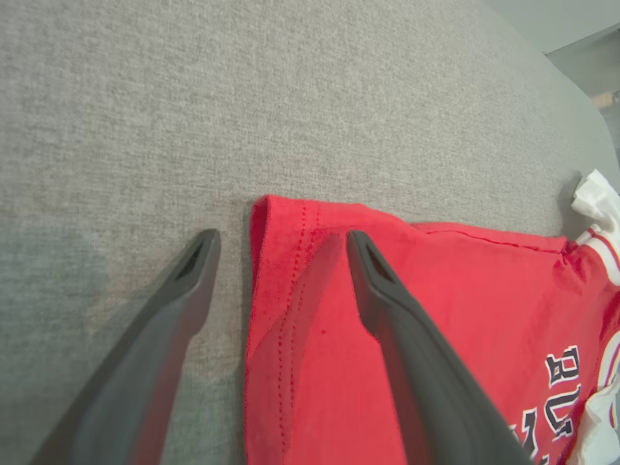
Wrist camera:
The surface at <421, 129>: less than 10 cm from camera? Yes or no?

No

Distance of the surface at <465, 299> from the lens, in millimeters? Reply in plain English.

The distance from the camera to the surface at <465, 299> is 176 mm.

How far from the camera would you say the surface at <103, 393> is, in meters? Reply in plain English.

The depth of the surface at <103, 393> is 0.054 m.

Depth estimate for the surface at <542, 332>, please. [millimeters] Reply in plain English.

From where the picture was taken, the surface at <542, 332> is about 226 mm away.

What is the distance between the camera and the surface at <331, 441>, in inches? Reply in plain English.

The z-distance from the camera to the surface at <331, 441> is 4.6 in.

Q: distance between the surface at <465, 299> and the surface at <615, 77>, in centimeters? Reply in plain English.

The distance separating the surface at <465, 299> and the surface at <615, 77> is roughly 334.3 cm.

